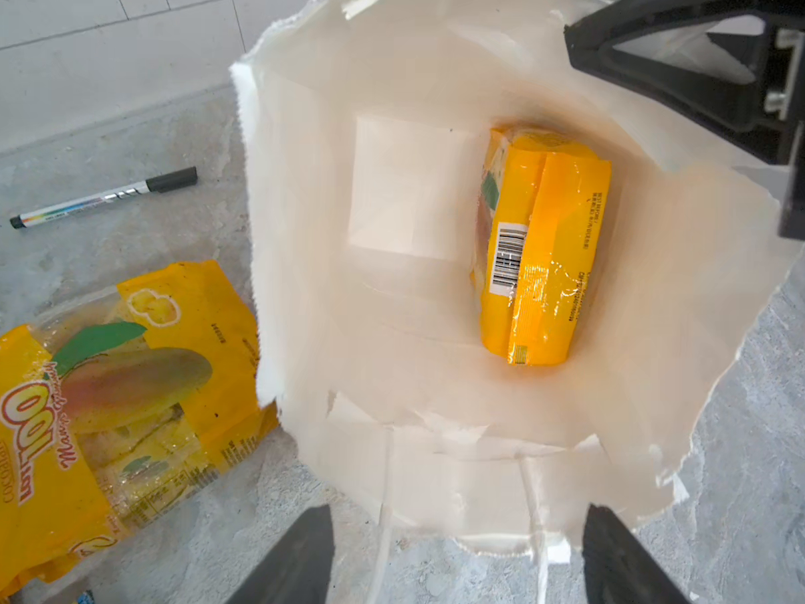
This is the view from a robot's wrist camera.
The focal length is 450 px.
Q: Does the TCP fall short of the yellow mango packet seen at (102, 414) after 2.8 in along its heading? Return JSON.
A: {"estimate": true}
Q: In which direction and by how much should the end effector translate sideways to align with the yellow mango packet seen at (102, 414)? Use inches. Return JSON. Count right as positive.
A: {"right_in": -8.1}
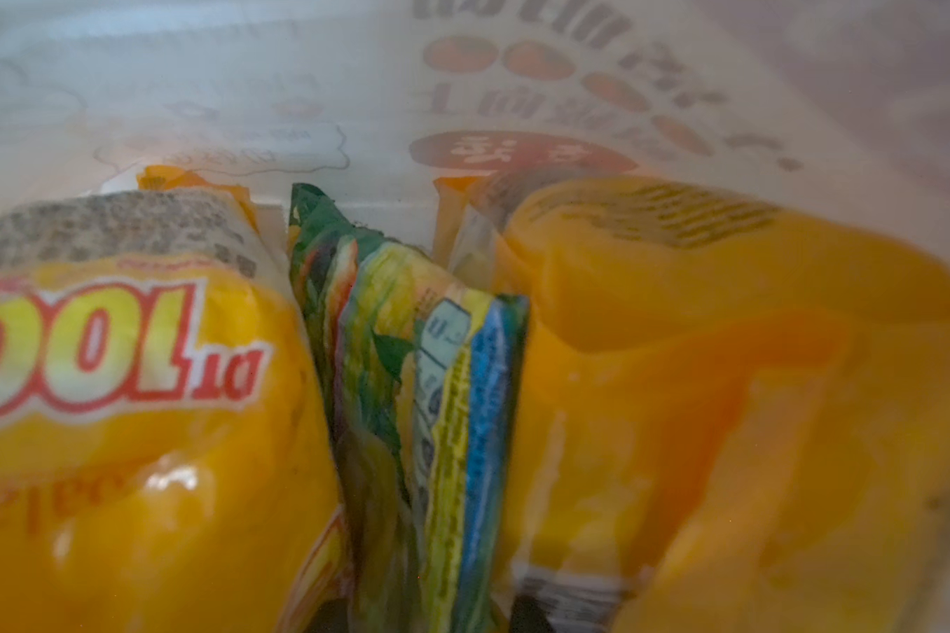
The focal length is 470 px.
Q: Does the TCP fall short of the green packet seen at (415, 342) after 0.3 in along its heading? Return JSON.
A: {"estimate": true}
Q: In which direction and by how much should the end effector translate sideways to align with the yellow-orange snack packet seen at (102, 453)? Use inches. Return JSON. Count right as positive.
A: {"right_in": -1.8}
